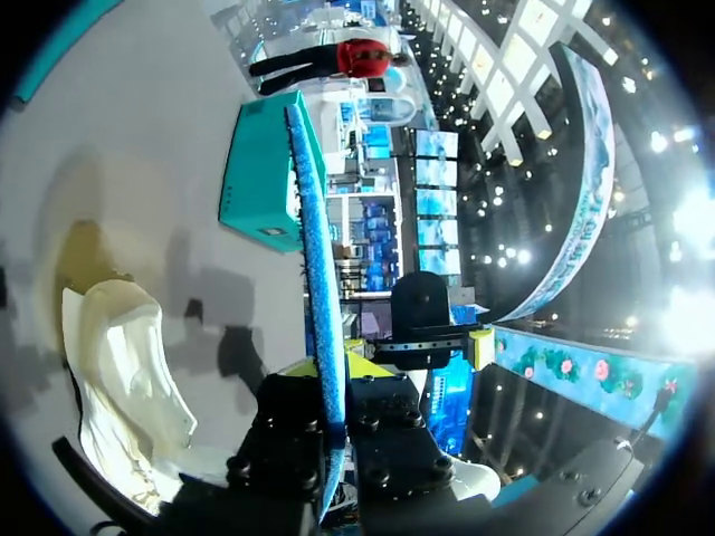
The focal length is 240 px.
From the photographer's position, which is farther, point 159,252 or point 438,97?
point 438,97

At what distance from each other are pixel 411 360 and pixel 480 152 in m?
7.46

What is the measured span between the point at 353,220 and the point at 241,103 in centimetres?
656.1

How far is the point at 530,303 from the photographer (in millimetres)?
3844

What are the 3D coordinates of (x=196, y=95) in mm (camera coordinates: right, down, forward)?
(-260, -290, 253)

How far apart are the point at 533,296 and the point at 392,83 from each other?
5.90 m

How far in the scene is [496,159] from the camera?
16.789ft

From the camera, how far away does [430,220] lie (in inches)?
265.20

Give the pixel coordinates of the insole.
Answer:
(318, 279)

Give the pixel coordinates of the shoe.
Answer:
(122, 380)

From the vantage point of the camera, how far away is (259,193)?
0.38 meters

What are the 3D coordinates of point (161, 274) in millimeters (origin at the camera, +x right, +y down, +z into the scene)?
(-253, 9, 243)

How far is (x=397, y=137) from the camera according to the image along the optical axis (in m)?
6.65

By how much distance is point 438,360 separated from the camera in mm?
226

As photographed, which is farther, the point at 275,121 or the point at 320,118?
the point at 320,118

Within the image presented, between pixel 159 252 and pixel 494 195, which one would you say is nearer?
pixel 159 252

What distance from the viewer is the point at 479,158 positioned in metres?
5.70

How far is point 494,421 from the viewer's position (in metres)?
4.28

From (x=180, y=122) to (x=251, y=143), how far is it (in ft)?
0.55
